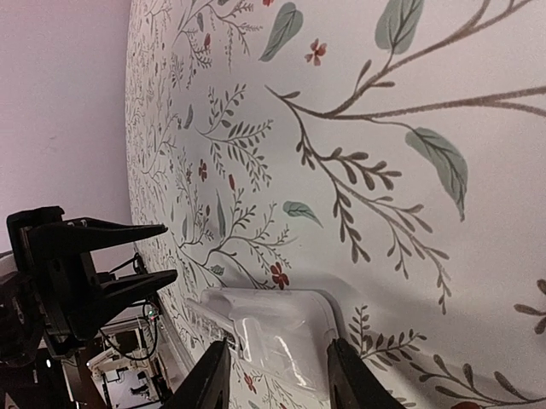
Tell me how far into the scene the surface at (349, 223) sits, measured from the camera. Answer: 9.8 centimetres
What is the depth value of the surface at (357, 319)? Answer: 9.9 centimetres
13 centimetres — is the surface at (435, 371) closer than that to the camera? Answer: Yes
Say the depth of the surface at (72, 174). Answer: 63.2 centimetres
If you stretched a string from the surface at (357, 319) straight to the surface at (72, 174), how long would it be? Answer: 78.1 centimetres
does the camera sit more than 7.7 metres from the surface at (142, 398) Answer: No
